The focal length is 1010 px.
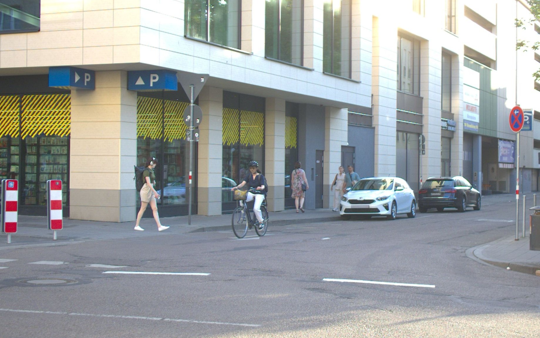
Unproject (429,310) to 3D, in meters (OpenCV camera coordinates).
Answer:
(1.84, 1.62, 11.61)

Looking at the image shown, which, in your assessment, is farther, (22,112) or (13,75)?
(22,112)

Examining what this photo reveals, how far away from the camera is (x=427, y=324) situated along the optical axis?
10.4 meters

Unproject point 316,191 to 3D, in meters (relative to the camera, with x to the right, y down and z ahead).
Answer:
(1.58, 0.75, 34.28)

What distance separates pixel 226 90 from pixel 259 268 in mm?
13656

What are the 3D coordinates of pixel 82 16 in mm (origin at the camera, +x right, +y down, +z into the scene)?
(-4520, -3665, 24302)

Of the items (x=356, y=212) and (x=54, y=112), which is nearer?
(x=54, y=112)

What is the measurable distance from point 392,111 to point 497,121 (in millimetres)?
23366

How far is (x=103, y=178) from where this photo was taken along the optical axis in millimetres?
25636

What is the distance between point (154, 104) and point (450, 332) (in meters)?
18.3

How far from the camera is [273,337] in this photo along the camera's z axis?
9.30 meters

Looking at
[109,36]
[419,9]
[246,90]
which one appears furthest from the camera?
[419,9]

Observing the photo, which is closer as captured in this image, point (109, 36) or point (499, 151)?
point (109, 36)

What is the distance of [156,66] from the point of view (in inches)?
937

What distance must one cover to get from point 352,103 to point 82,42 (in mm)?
14111

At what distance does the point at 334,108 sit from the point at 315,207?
145 inches

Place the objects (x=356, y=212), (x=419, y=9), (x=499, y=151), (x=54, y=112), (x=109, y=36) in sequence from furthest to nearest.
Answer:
(x=499, y=151) > (x=419, y=9) > (x=356, y=212) > (x=54, y=112) > (x=109, y=36)

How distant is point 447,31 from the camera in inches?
2091

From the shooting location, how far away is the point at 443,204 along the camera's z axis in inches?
1596

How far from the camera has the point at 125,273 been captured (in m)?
15.1

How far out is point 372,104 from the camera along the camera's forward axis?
38254mm

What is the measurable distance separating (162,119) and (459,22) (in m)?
33.9

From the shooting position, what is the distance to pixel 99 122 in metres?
25.7
